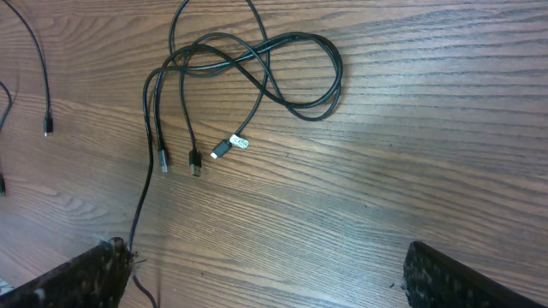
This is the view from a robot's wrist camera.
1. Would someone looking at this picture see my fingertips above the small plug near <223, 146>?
No.
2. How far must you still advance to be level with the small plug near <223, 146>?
That'd be 0.218 meters.
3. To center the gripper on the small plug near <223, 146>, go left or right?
The small plug near <223, 146>? left.
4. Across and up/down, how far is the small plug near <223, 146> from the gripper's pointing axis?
Go 0.055 meters to the left and 0.054 meters down.
